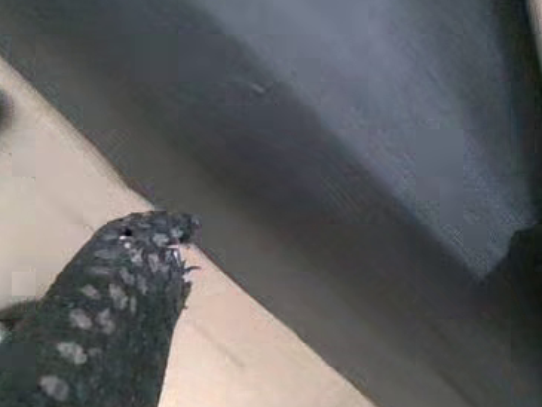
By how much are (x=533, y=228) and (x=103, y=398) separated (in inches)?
2.76

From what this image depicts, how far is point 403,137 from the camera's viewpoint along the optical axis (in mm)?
92

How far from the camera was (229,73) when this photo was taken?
3.62 inches

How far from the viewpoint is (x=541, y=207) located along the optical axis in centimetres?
9.6

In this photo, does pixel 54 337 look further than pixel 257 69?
No

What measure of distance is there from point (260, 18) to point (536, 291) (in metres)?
0.062

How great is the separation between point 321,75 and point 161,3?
26 millimetres

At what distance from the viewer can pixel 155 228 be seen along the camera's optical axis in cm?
9.0

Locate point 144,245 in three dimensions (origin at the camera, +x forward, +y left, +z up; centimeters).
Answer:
(8.5, 1.7, -0.6)

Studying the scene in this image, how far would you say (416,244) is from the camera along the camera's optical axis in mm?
94

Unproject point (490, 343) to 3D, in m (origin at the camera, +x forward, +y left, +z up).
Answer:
(0.096, -0.036, -0.023)

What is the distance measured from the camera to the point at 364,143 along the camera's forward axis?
0.091m

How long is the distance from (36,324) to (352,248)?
5.0cm

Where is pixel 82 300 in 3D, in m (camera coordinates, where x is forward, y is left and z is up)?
(0.070, 0.021, -0.011)

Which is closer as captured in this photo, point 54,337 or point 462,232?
point 54,337

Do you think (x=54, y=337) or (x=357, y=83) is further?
(x=357, y=83)

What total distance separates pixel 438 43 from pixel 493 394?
0.059 meters

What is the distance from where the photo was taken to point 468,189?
9.3 cm

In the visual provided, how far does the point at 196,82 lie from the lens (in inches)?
3.74

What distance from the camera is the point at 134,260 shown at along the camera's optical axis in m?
0.081
